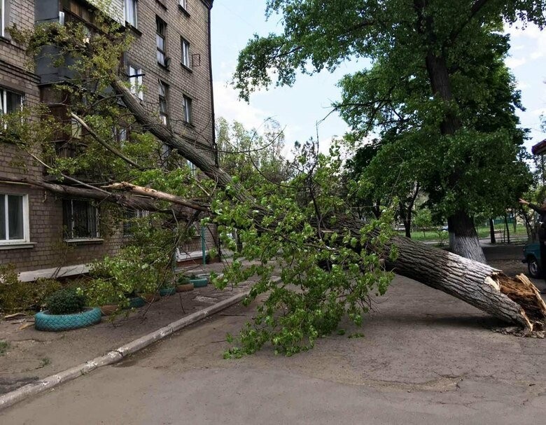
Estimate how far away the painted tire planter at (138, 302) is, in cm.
955.5
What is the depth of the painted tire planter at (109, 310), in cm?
875.8
